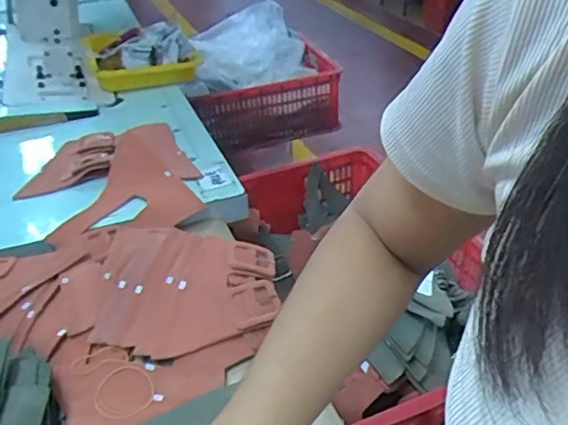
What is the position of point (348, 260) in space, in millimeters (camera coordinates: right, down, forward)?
(43, 32, 383)

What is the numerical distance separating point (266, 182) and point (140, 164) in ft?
1.391

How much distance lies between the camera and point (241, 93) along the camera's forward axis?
1.481 meters

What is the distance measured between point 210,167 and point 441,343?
398mm

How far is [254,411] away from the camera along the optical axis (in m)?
0.325

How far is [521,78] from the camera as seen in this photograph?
0.214 m

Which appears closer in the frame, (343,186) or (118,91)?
(118,91)

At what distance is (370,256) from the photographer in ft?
1.259

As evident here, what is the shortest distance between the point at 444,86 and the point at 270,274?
371 millimetres

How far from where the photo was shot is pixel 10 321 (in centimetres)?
54.5

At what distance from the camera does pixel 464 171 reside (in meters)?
0.273

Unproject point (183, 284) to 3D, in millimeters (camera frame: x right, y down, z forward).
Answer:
(-98, 71, 563)

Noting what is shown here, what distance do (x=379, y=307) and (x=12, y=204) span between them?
52.2 centimetres

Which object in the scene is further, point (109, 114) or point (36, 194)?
point (109, 114)

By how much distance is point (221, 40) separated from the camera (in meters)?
1.599

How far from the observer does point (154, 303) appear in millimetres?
556

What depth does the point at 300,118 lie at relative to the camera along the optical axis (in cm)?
159.8

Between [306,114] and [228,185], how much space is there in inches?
35.74

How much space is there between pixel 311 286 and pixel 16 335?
1.027 feet

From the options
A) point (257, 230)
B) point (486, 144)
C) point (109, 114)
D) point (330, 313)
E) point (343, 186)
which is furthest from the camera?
point (343, 186)

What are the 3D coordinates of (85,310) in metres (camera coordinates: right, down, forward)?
(-0.192, 0.094, 0.556)

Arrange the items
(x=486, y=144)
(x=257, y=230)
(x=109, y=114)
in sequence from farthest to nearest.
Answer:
(x=257, y=230)
(x=109, y=114)
(x=486, y=144)

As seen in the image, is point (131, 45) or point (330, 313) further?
point (131, 45)
